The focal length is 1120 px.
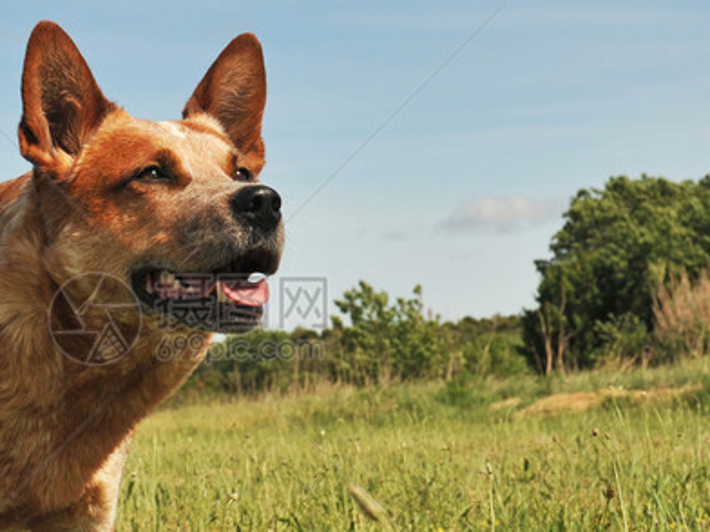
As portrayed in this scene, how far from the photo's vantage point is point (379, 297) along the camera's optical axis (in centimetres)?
2311

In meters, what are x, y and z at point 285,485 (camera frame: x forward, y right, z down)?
(6.52, -0.41, 1.29)

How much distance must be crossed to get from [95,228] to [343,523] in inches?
85.0

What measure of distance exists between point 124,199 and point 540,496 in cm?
282

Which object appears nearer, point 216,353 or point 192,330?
point 192,330

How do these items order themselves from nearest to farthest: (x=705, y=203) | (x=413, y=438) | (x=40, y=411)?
(x=40, y=411)
(x=413, y=438)
(x=705, y=203)

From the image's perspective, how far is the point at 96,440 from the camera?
11.4 feet

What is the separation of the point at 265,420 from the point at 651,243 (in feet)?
61.9

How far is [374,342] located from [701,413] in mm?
11333

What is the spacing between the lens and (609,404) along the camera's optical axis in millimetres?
12633

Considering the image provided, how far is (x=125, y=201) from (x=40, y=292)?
0.40 metres

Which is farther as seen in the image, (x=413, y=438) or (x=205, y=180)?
(x=413, y=438)

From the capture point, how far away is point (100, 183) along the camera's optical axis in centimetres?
355

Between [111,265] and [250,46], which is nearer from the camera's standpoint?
[111,265]

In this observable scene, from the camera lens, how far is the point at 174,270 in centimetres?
348

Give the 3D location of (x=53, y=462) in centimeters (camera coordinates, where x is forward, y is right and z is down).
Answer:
(341, -94, 62)

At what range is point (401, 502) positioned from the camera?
5.61 meters

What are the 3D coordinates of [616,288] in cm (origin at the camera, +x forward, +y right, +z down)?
(3114, 685, 63)

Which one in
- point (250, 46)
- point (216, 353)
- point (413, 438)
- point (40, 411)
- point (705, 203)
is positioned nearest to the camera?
point (40, 411)

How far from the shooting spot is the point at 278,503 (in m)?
5.73

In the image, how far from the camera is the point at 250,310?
138 inches

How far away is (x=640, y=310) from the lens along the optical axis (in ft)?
99.6

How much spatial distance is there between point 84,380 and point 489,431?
25.7 ft
